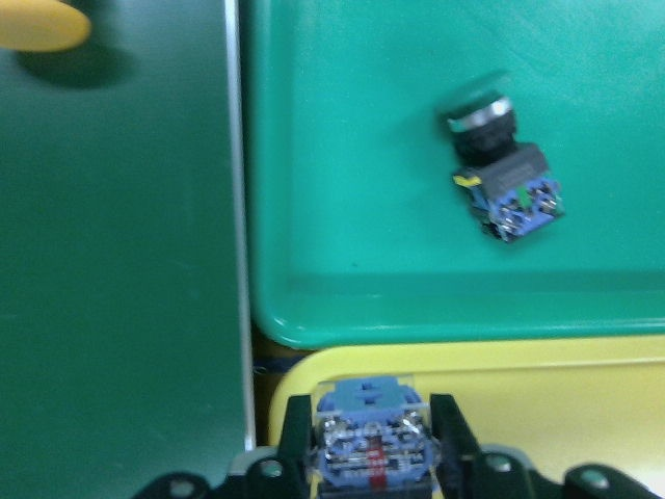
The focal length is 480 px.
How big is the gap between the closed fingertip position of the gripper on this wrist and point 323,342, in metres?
0.085

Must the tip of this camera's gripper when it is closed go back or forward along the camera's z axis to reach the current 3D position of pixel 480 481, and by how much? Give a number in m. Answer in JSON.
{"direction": "back", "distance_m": 0.055}

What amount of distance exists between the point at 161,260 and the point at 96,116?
0.066 m

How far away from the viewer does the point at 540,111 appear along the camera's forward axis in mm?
254

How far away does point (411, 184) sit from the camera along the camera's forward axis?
25.5 centimetres

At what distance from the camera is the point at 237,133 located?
0.209m

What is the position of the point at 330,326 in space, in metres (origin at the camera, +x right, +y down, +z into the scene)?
(-0.002, 0.039, 0.243)

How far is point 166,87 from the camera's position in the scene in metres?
0.203

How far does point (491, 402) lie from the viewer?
27.0 centimetres

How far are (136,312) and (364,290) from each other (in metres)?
0.114

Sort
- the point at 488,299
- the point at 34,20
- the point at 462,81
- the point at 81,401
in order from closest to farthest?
the point at 34,20 < the point at 81,401 < the point at 462,81 < the point at 488,299

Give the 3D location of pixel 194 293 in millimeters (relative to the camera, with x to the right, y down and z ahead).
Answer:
(-64, 20, 222)

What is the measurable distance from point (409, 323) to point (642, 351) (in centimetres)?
13.8

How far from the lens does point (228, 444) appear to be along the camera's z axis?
23.5 centimetres

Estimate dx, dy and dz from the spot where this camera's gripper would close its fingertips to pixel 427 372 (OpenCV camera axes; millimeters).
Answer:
(38, 8, 98)

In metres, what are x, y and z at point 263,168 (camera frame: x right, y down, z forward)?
(-0.034, -0.039, 0.233)

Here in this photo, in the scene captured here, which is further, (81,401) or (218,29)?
(81,401)

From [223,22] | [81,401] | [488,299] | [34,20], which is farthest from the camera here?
[488,299]

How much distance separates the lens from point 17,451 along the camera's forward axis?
22.2 centimetres

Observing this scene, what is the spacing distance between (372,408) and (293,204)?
0.135 m

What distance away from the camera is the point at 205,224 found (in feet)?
0.709

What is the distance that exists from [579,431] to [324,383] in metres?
0.158

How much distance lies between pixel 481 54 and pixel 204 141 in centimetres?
14.6

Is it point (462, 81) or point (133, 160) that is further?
point (462, 81)

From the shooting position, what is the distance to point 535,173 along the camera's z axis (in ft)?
0.778

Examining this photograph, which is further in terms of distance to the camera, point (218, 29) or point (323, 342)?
point (323, 342)

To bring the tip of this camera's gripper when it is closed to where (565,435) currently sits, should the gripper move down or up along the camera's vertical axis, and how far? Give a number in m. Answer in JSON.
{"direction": "down", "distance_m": 0.051}
